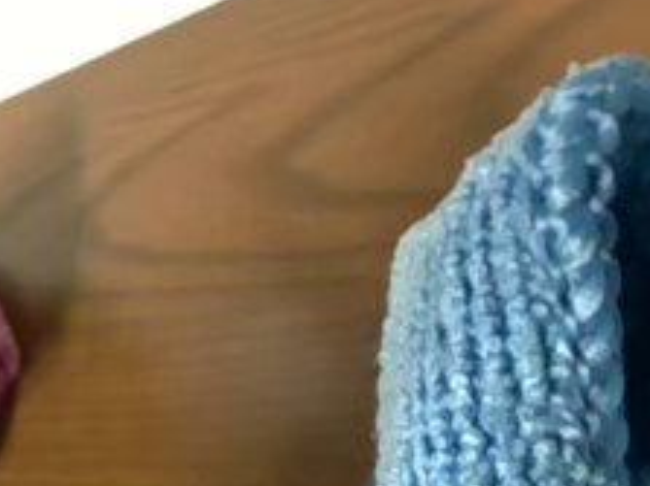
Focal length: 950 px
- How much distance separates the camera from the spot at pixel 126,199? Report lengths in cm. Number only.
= 41.1
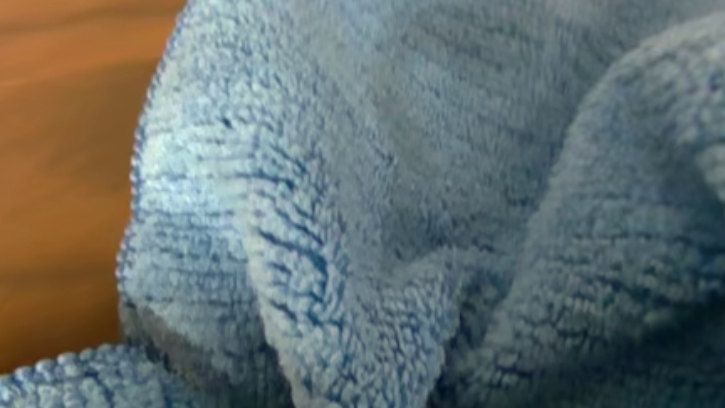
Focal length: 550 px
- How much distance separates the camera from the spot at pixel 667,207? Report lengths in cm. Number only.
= 9.4
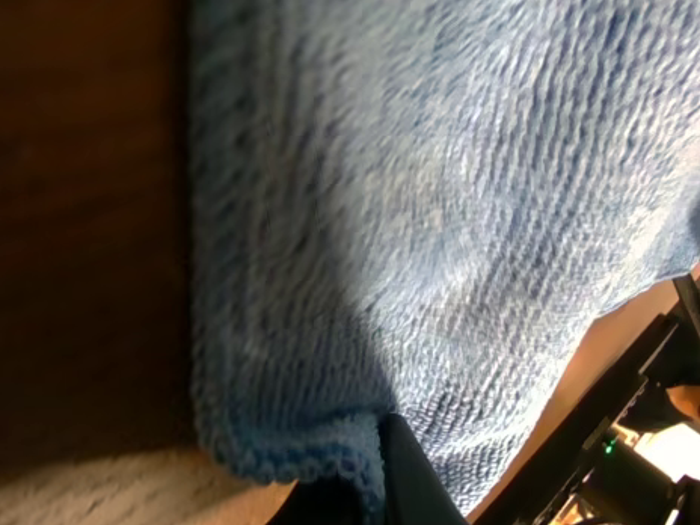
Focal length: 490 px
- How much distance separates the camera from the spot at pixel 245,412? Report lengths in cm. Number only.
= 7.8
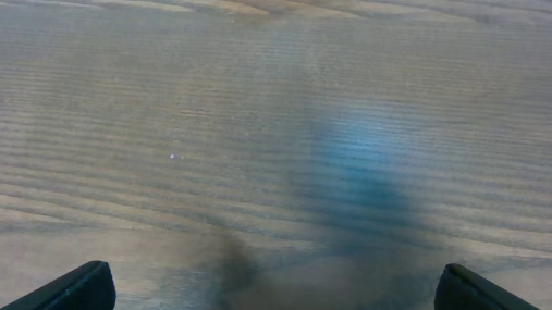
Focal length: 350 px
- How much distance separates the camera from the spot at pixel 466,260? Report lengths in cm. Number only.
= 18.1
